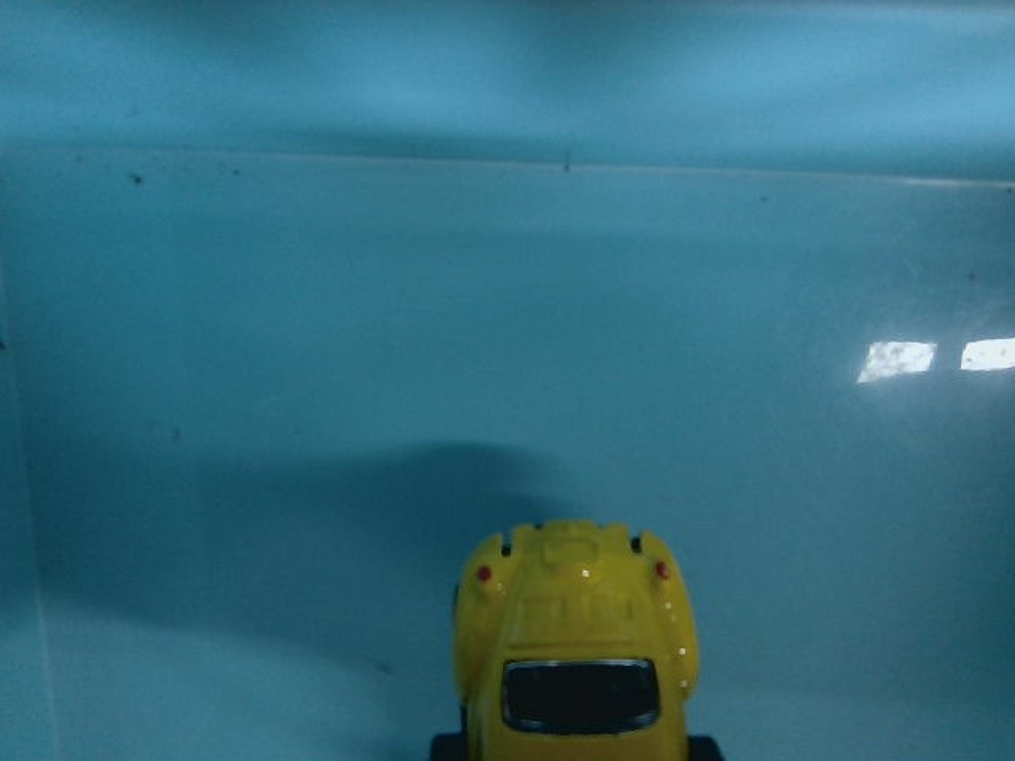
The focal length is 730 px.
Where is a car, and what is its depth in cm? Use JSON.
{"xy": [576, 638], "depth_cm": 11.9}
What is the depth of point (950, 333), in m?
0.168
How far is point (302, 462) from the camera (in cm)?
18.2
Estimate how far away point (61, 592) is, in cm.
19.3
